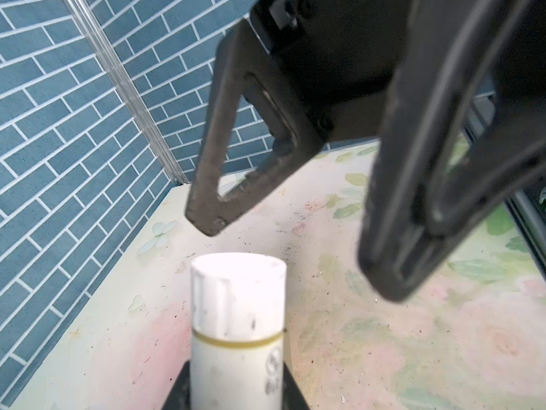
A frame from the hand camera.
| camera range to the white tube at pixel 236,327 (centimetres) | 6.0 |
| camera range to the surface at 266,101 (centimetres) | 12.0 |
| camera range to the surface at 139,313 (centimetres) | 44.1 |
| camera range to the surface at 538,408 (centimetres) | 23.8 |
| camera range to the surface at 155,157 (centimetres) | 77.3 |
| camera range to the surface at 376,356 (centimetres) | 29.4 |
